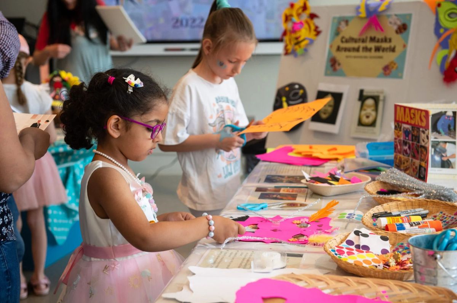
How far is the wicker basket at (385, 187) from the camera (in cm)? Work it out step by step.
Opposite edges: (369, 182), (417, 198)
Actual size ≈ 14.7 cm
Size in the image = √((417 - 369)² + (198 - 182)²) = 51 px
Focal length ≈ 460 px
Distance = focal length × actual size / size in the image = 460 × 14.7 / 51 = 132.6 cm
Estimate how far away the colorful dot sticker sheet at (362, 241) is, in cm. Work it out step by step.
Opposite edges: (345, 240), (390, 251)
Actual size ≈ 9.3 cm
Size in the image = √((390 - 345)² + (251 - 240)²) = 46 px
Distance = focal length × actual size / size in the image = 460 × 9.3 / 46 = 93.0 cm
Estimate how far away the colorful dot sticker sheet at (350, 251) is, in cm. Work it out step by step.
Opposite edges: (334, 246), (370, 253)
Actual size ≈ 7.0 cm
Size in the image = √((370 - 334)² + (253 - 246)²) = 37 px
Distance = focal length × actual size / size in the image = 460 × 7.0 / 37 = 87.0 cm
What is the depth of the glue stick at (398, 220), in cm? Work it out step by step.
Opposite edges: (374, 223), (422, 218)
Actual size ≈ 10.6 cm
Size in the image = √((422 - 374)² + (223 - 218)²) = 48 px
Distance = focal length × actual size / size in the image = 460 × 10.6 / 48 = 101.6 cm
